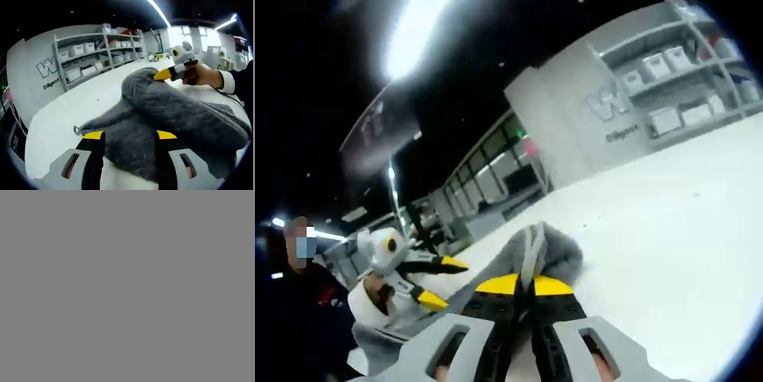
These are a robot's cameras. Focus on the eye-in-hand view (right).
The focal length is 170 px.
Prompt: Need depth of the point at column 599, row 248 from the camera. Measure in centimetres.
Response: 22.0 cm.

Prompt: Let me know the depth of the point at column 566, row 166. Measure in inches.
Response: 100.1 in.

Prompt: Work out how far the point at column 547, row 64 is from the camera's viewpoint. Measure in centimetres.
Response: 208.3 cm.

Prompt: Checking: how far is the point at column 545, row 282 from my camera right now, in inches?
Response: 3.6 in.

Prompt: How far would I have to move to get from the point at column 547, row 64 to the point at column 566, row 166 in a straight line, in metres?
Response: 1.770 m.

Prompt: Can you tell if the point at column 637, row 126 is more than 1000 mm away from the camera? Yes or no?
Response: Yes.

